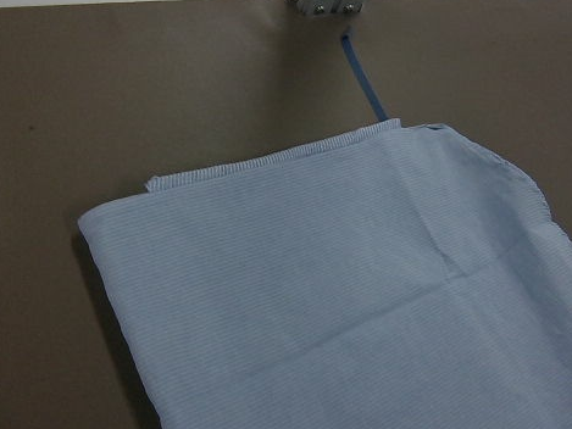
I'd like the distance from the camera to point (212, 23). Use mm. Around 485 mm.
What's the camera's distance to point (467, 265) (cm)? Around 43.4 cm.
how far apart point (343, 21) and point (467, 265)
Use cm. Around 25.9 cm.
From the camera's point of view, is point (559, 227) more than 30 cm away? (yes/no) Yes.
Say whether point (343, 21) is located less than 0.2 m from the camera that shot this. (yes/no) No.
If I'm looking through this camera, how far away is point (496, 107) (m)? Around 0.544 m.
